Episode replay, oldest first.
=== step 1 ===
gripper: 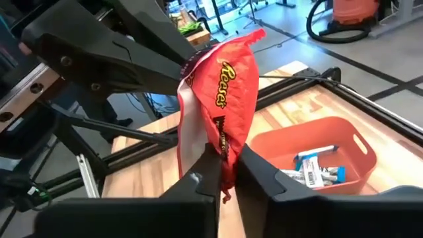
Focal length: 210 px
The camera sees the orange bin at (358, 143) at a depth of 0.40 m.
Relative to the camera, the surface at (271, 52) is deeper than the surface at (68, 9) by 2.73 m.
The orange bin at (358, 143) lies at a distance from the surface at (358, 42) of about 2.48 m.
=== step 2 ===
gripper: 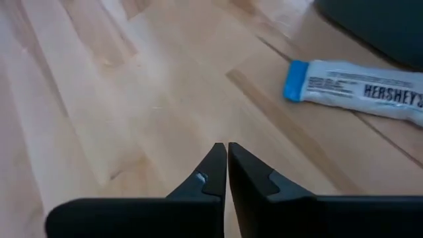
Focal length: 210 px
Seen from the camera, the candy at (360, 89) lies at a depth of 0.13 m.
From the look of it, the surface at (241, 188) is 0.08 m from the camera.
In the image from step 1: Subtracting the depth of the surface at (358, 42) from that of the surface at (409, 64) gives -0.54 m.
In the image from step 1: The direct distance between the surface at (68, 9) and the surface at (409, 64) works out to 2.43 m.
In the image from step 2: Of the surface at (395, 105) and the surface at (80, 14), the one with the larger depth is the surface at (80, 14).
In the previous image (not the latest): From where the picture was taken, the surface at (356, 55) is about 2.13 m away.
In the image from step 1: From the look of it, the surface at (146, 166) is 0.64 m from the camera.
